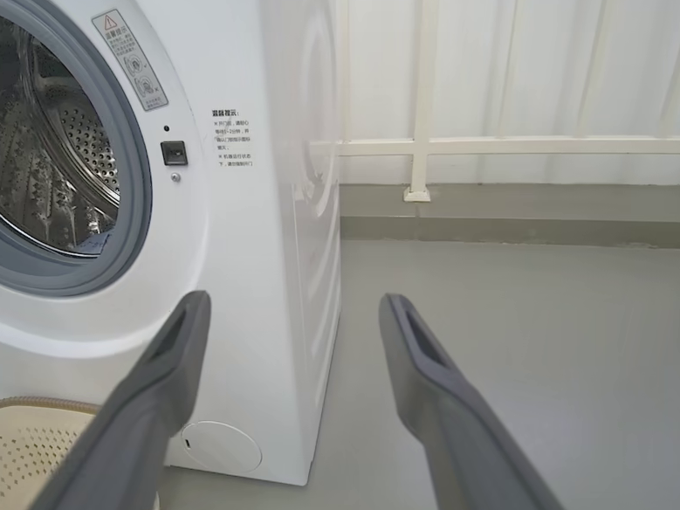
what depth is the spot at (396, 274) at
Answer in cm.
Around 98.6 cm
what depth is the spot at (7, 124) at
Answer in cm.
Around 48.9 cm
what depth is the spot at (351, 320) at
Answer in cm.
Around 85.0 cm
